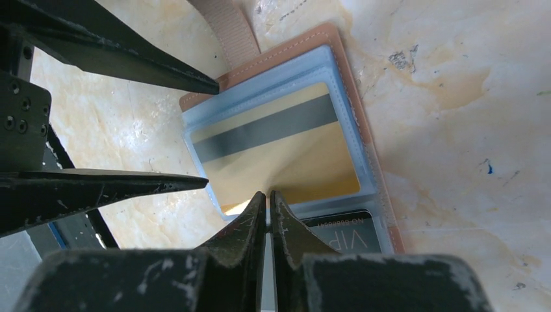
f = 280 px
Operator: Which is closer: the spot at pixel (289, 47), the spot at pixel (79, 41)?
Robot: The spot at pixel (79, 41).
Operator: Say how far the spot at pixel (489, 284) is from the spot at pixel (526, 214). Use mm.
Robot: About 36mm.
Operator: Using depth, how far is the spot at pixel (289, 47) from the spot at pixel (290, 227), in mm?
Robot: About 90mm.
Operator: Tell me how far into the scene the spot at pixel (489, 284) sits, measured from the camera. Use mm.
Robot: About 125mm.
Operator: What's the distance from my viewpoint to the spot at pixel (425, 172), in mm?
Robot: About 126mm.
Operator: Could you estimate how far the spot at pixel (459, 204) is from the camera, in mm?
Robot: About 123mm.
